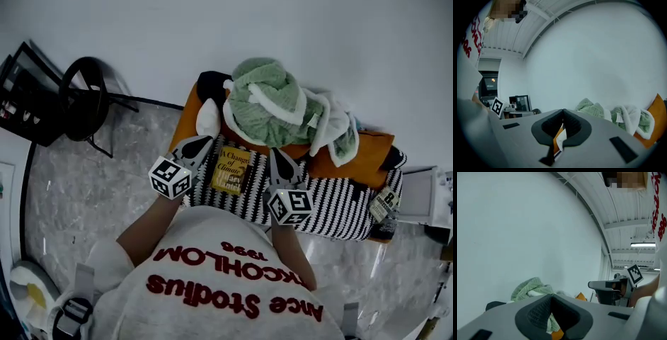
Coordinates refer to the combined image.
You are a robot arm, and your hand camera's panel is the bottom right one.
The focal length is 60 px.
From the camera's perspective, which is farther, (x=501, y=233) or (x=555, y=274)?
(x=555, y=274)

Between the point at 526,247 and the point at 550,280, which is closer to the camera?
the point at 526,247

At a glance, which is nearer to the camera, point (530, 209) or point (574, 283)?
point (530, 209)

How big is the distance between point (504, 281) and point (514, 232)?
0.39 meters

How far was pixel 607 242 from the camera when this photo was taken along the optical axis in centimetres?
243.9

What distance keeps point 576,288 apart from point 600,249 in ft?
5.47

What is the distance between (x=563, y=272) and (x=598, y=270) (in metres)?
1.53

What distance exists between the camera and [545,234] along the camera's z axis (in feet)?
1.97

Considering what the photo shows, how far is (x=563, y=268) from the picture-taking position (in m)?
0.75

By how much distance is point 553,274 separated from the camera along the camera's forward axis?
0.64 meters

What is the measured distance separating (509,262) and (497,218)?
368mm

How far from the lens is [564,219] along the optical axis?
0.82 metres

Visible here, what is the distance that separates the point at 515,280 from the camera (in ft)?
1.25

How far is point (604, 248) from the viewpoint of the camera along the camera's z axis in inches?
107.08

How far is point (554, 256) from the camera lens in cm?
65.8

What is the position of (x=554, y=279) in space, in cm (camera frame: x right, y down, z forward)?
(-8.1, 24.7, 64.0)

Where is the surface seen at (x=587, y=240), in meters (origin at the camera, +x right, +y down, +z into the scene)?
(0.514, -0.318, 1.271)

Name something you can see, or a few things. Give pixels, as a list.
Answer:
- ribbed metal ceiling [623,207]
- strip light [642,245]
